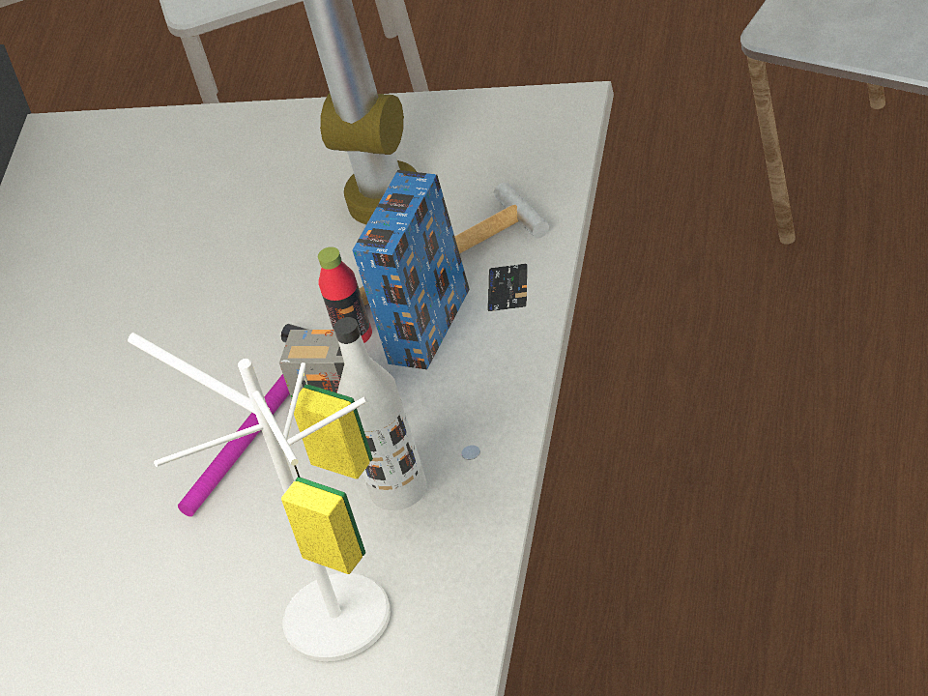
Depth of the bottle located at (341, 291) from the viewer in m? Roughly 4.05 m.
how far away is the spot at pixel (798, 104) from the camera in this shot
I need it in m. Roughly 5.61 m.
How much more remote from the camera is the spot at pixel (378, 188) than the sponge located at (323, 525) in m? Roughly 0.90 m.
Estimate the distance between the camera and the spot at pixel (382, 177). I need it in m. Roughly 4.25 m.
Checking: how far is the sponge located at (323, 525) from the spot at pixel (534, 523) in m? Roughly 0.55 m.
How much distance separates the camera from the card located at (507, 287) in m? Roughly 4.14 m.
